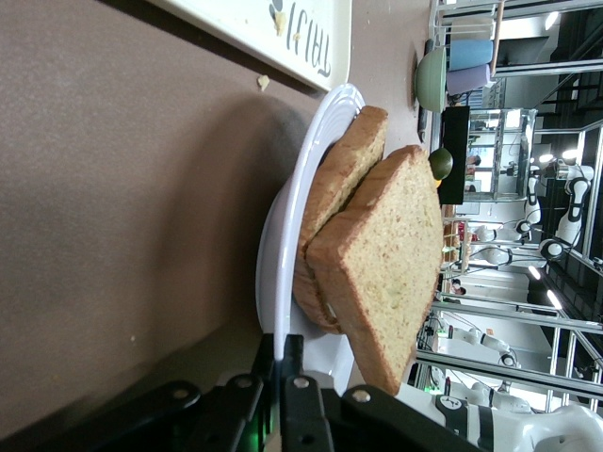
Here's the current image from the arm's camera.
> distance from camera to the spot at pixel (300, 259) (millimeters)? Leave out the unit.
171
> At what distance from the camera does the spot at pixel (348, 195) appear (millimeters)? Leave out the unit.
198
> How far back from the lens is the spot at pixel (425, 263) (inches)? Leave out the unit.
9.8
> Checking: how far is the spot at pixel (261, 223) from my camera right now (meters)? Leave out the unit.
0.205
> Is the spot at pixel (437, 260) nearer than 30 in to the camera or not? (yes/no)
yes
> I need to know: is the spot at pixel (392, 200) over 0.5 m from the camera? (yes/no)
no
